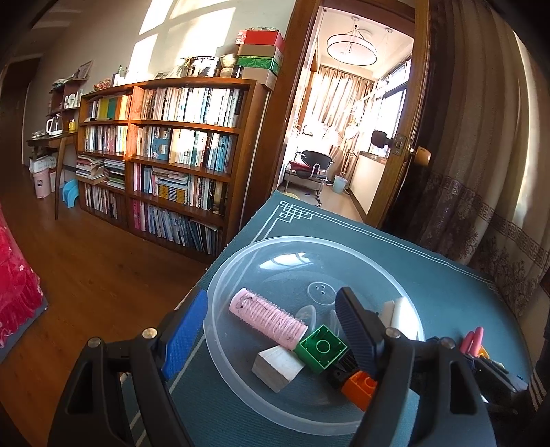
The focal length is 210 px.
How far away from the viewer does the green brick at (x=321, y=348) sit? Reply in plain English.
The scene depth at the green brick at (x=321, y=348) is 6.1 in.
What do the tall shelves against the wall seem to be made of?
The tall shelves seem to be made of wood.
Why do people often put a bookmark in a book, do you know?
People use a bookmark so they can easily find the page where they stopped reading.
Estimate the camera's range to the orange brick at (x=359, y=387). Reply in plain English.
The estimated depth of the orange brick at (x=359, y=387) from the camera is 4.7 in.
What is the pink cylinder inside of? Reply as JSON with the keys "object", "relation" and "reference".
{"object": "pink cylinder", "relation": "in", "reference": "clear bowl"}
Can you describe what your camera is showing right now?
Your gripper's dark fingers are in front of a see-through bowl of small colorful objects on a blue-green table, with bookshelves, an open doorway and curtains behind.
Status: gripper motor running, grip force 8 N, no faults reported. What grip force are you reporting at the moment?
The reported grip force is 8 N.
